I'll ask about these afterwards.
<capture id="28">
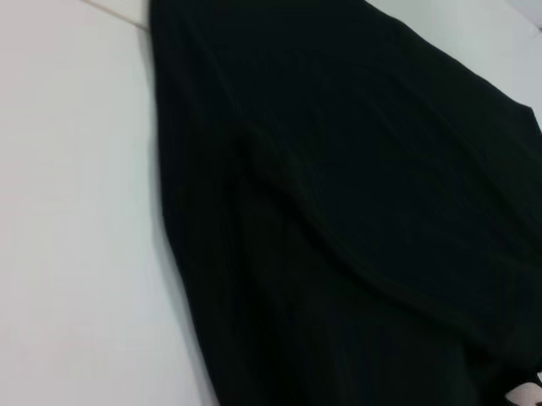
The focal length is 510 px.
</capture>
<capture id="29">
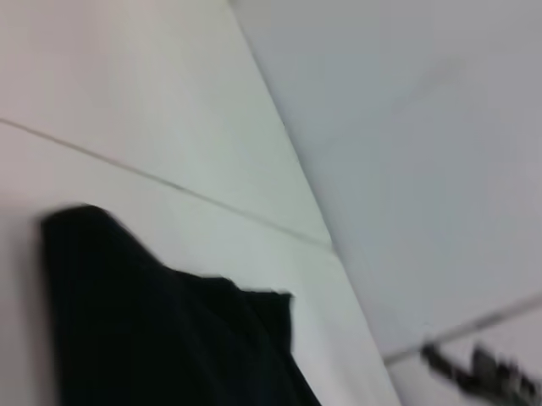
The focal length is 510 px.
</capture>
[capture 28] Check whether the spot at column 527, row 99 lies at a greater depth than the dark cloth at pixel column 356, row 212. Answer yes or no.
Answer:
Yes.
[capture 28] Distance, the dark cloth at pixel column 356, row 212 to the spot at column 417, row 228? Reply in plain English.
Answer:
roughly 0.056 meters
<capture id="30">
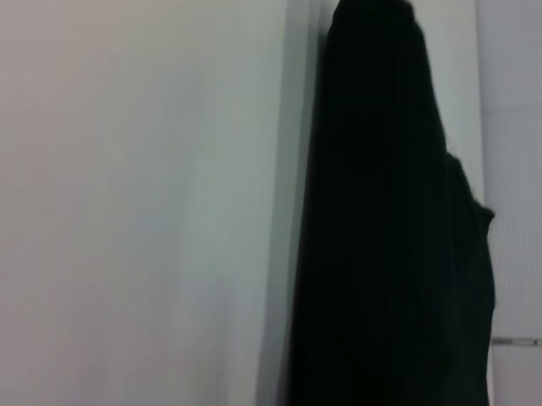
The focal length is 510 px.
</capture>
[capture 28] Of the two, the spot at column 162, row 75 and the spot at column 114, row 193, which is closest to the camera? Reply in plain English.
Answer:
The spot at column 114, row 193 is nearer.
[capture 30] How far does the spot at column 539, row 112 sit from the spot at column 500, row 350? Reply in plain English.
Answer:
The distance is about 0.392 meters.
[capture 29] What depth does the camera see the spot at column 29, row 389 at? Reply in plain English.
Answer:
Somewhere near 0.273 meters.
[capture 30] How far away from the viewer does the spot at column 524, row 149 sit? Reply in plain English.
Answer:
The depth is 0.855 meters.
